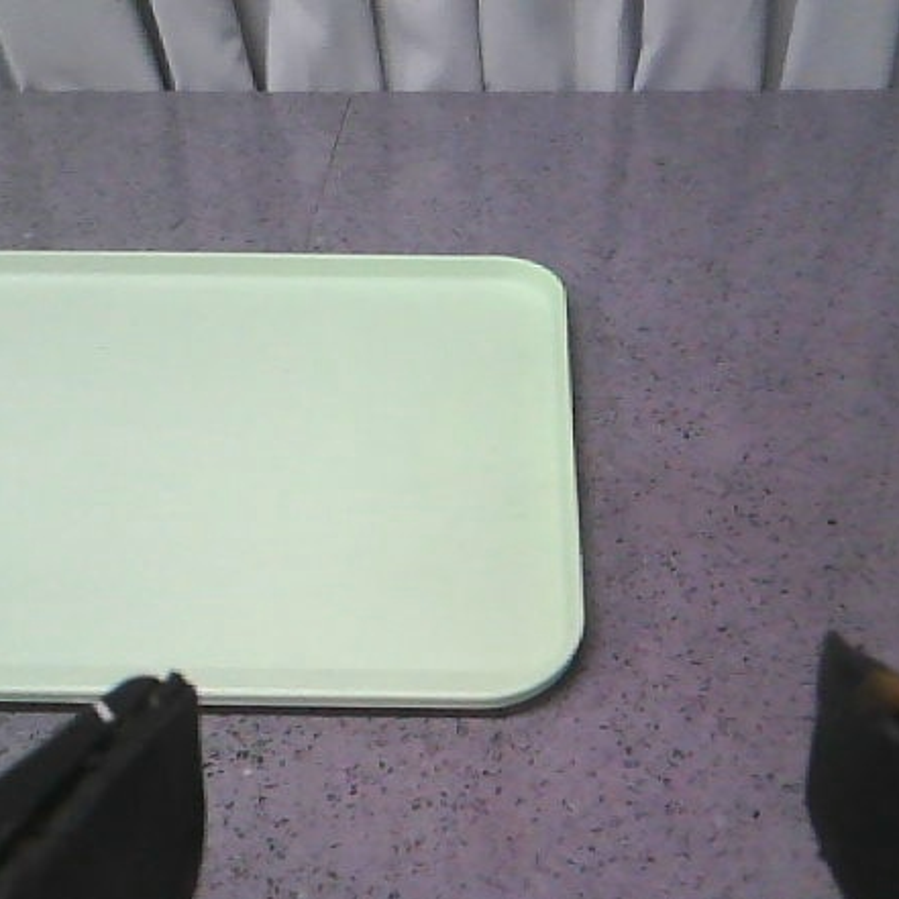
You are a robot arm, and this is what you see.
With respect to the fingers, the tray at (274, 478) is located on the left.
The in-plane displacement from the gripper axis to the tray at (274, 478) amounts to 8.7 cm to the left and 7.5 cm down.
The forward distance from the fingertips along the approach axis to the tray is 27.8 cm.
